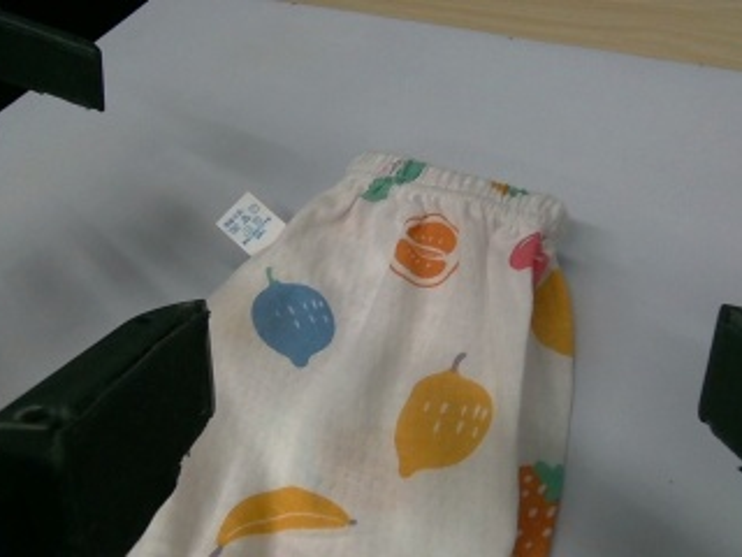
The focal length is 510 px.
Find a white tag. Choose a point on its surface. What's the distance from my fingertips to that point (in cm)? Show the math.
Where the fingertips would meet: at (445, 307), depth ≈ 11.2 cm
White tag: at (251, 223), depth ≈ 22.7 cm
Ahead = object depth − fingertip depth = 22.7 − 11.2 = 11.5 cm
Right of the fingertips ≈ -7.8 cm
Down from the fingertips ≈ -3.1 cm
Straight-line distance = √(ahead² + right² + down²) = √(11.5² + (-7.8)² + (-3.1)²) = 14.2 cm
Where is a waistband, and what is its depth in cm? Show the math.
Position in the image: (390, 170)
Edge pixels: (348, 171), (564, 213)
Size in the image = √((564 − 348)² + (213 − 171)²) = 220 px
Physical size ≈ 8.7 cm
Distance from the camera = focal length × physical size / size in the image = 510 × 8.7 / 220 = 20.2 cm
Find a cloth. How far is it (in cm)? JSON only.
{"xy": [379, 449], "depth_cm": 16.4}
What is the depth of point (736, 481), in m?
0.134
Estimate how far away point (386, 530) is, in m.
0.152
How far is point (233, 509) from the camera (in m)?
0.167
